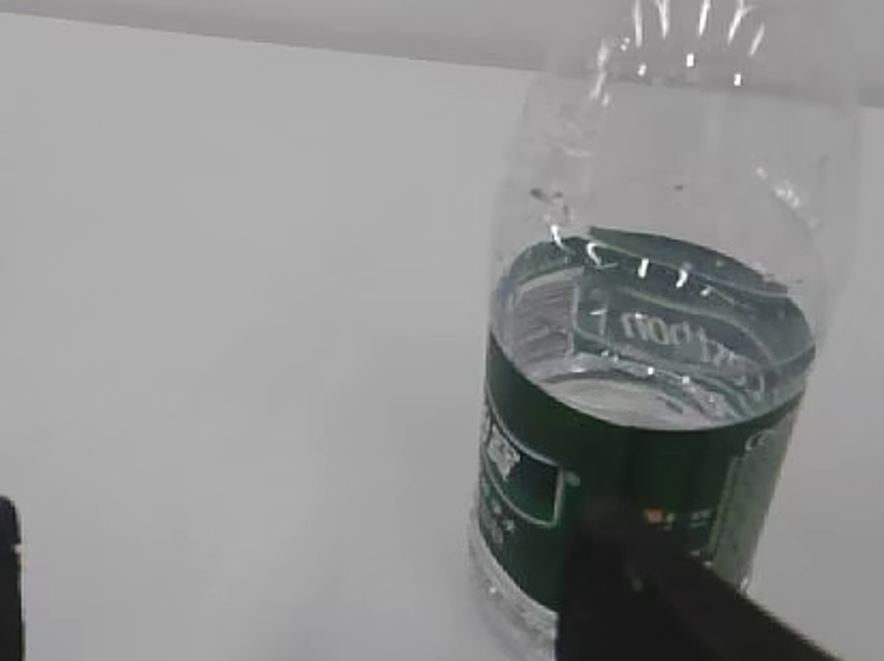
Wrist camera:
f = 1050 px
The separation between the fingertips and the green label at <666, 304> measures 8.7 centimetres.
